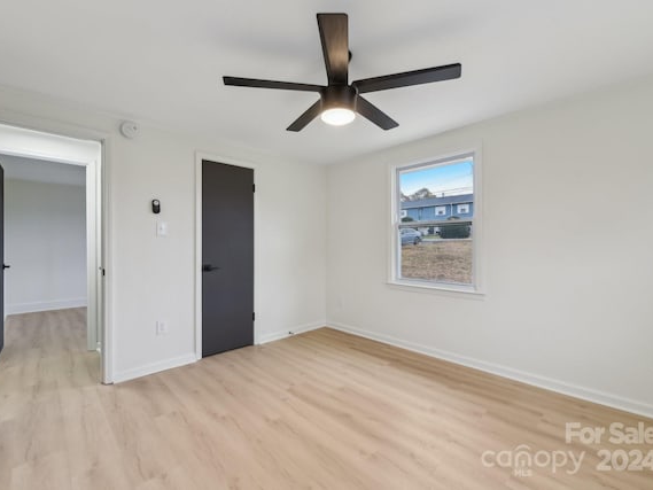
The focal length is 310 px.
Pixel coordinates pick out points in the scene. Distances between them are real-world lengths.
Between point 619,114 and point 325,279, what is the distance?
3.37m

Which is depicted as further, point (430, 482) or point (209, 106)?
point (209, 106)

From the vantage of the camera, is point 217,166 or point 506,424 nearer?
point 506,424

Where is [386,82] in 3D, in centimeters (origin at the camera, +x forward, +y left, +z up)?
(170, -32, 88)

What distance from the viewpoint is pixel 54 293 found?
563 centimetres

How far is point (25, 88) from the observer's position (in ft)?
7.17

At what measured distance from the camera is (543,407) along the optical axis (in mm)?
2314

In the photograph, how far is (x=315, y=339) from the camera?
3894mm

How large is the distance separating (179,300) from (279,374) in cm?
123

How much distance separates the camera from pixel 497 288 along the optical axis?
289 cm

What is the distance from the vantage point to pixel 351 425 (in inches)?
81.9

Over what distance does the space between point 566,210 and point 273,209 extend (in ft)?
9.49

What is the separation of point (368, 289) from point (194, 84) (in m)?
2.87

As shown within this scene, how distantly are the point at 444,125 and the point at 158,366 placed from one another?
11.6ft

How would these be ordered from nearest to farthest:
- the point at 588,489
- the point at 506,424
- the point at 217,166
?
1. the point at 588,489
2. the point at 506,424
3. the point at 217,166

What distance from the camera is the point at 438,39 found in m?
1.76

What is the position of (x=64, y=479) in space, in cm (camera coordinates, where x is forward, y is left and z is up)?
(155, 134, -120)

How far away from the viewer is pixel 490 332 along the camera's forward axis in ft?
9.59

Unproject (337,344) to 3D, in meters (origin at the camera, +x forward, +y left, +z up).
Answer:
(3.68, -0.13, -1.18)

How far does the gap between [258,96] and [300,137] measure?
94 centimetres

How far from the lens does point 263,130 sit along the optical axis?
3.06 m

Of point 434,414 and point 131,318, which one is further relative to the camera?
point 131,318

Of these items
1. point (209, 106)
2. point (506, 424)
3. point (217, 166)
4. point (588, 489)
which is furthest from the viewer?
point (217, 166)
